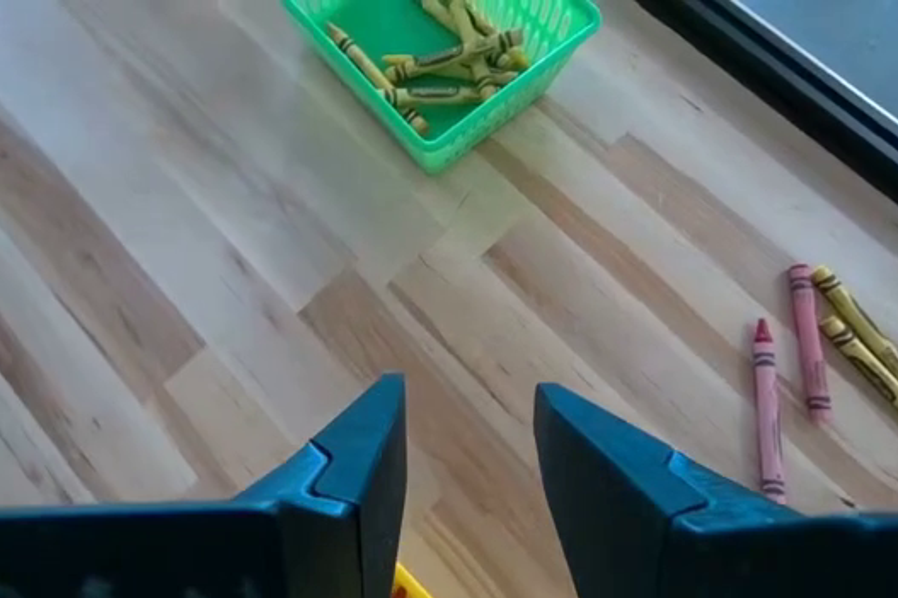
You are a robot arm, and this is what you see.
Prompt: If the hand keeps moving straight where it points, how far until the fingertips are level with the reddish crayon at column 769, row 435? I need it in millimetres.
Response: 130

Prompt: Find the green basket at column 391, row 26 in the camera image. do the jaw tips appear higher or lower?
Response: lower

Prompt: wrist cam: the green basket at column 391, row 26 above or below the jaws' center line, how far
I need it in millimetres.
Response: up by 97

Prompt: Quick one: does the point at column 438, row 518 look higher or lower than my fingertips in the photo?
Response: lower

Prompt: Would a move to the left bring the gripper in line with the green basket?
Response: yes

